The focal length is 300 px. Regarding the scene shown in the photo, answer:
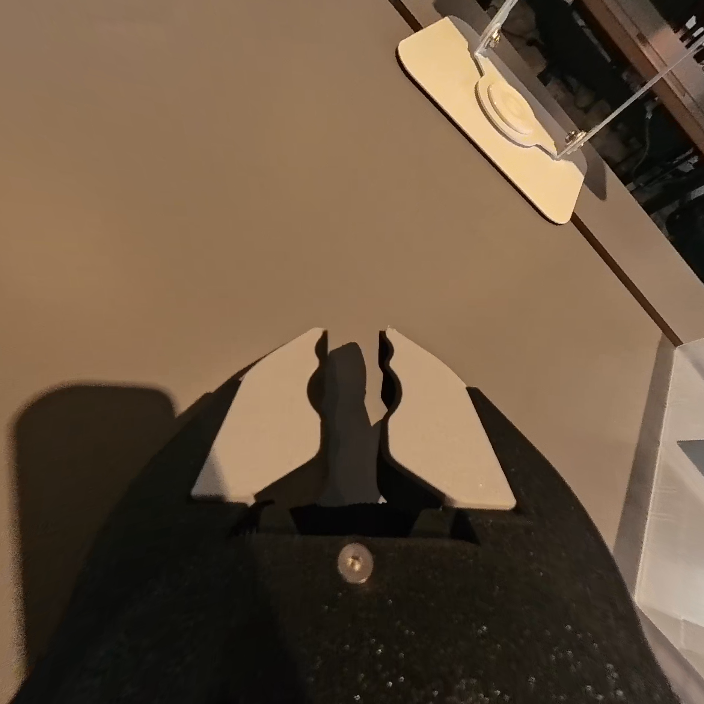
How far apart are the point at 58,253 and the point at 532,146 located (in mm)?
396

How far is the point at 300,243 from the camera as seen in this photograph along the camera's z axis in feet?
0.56

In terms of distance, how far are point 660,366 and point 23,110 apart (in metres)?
0.49

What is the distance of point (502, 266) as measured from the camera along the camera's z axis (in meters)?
0.24

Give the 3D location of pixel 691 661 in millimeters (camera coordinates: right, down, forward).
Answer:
(192, 174, 171)

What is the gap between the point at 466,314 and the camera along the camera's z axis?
20.8 centimetres

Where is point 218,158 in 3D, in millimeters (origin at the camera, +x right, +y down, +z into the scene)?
(-73, -106, 165)

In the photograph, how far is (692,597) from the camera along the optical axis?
0.17 meters

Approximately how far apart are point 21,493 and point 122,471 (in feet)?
0.09

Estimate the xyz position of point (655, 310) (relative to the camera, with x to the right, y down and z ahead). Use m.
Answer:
(0.327, -0.045, 0.325)

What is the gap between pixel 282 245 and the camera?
0.17m

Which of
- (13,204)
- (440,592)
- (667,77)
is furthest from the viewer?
(667,77)

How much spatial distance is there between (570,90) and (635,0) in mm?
717

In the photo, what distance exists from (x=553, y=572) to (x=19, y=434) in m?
0.16

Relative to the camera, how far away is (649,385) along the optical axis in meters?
0.28

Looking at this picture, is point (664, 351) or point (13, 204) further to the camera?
point (664, 351)

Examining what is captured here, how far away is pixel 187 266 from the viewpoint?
0.14m

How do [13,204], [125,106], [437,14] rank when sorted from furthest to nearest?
[437,14], [125,106], [13,204]

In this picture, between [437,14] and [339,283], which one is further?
[437,14]

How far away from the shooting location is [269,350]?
0.15 metres

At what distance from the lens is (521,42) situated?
2559 mm

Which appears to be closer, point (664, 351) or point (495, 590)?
point (495, 590)

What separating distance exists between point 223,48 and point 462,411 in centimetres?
25.6
